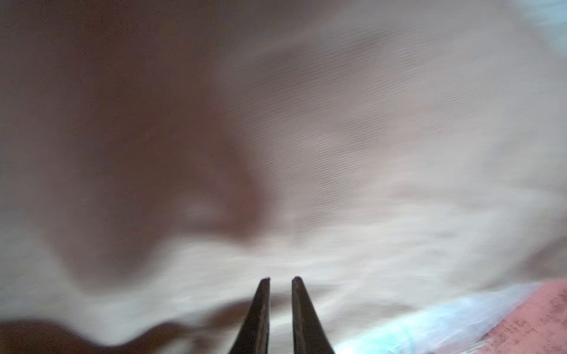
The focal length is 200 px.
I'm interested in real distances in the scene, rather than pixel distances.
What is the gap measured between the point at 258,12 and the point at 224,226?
86 millimetres

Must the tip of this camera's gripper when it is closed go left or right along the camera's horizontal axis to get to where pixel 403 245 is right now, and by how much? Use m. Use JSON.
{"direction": "right", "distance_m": 0.093}

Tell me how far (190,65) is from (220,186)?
1.80 inches

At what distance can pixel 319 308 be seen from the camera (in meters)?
0.16

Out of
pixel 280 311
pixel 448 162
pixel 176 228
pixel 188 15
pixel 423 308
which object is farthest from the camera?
pixel 423 308

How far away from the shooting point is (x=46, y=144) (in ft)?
0.21

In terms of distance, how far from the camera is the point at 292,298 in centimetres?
8.8

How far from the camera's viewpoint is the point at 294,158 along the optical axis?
0.314 feet

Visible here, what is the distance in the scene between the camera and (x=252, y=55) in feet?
0.23

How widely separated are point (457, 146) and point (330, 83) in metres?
0.10

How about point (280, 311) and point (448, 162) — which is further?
point (280, 311)

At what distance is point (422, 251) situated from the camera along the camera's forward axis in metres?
0.16

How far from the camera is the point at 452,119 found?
11.0cm

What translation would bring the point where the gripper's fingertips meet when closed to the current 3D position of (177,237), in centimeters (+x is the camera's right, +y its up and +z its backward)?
(-4.9, 2.3, -0.1)

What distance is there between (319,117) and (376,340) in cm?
29.2

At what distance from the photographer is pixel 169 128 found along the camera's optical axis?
0.07m

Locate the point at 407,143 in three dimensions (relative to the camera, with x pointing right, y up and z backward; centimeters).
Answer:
(6.9, 1.6, -10.8)

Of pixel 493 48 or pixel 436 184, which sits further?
pixel 436 184

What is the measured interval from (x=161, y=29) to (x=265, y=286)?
0.10 m

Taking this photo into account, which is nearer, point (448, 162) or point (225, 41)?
point (225, 41)

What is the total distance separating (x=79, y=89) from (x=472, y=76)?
0.550 feet

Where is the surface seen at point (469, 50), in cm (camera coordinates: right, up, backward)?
(9.0, 5.6, -9.5)

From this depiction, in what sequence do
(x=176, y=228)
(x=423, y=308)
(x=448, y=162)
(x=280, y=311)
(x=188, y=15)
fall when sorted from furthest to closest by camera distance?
(x=423, y=308) → (x=280, y=311) → (x=448, y=162) → (x=176, y=228) → (x=188, y=15)

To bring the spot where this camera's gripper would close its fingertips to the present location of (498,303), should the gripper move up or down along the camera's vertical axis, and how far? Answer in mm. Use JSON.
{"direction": "down", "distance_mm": 184}

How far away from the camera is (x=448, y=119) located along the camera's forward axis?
0.11m

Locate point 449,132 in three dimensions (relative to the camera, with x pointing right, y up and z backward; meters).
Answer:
(0.096, 0.023, -0.114)

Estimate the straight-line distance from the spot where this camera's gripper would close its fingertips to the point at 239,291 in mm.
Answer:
46
